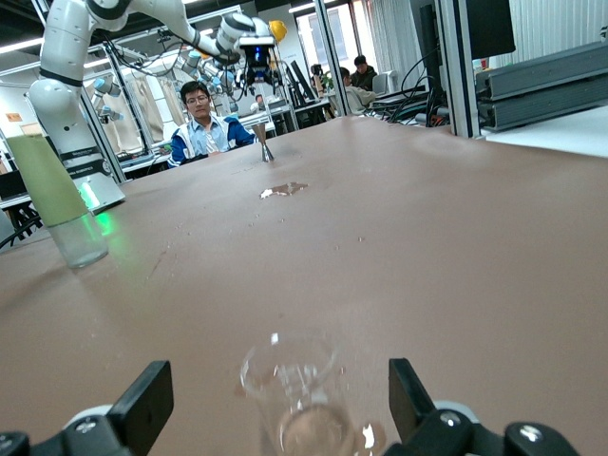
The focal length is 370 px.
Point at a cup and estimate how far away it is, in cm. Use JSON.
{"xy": [290, 375], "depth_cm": 26.3}
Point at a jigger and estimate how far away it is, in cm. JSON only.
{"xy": [258, 128], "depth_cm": 113.9}
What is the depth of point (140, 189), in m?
1.408
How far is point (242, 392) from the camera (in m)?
0.260
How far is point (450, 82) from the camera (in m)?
0.700
